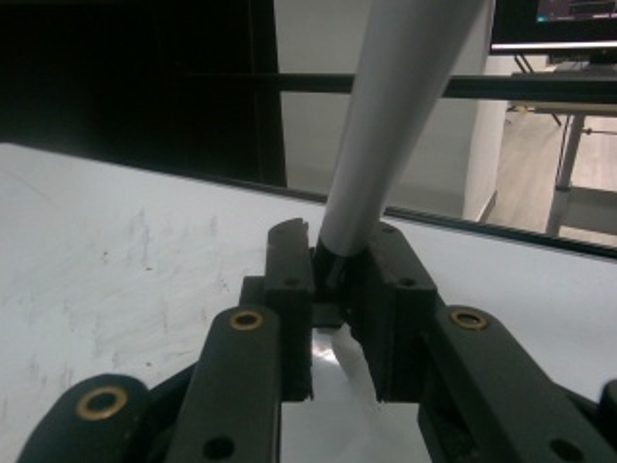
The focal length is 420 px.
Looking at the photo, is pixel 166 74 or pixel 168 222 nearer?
pixel 168 222

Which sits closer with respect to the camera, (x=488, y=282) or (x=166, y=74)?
(x=488, y=282)

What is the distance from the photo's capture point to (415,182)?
162.6cm

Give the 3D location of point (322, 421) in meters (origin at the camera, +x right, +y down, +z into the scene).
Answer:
(0.003, 0.044, 0.097)

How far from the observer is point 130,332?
147mm

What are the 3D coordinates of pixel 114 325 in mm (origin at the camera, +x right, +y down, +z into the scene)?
(-71, 34, 151)

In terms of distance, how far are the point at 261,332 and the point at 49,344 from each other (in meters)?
0.135

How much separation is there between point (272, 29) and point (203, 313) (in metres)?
1.517

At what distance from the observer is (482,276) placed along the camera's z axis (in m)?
0.110

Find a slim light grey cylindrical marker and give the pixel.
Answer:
(392, 116)

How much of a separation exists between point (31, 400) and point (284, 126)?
1.763 metres

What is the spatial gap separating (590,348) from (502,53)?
5.051 ft

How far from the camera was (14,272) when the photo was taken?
0.187 m

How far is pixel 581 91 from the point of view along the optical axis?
75.3 centimetres

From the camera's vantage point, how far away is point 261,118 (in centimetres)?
163.3

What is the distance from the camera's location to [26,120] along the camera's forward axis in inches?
34.50

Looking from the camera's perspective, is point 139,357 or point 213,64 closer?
point 139,357

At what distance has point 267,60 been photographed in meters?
1.474
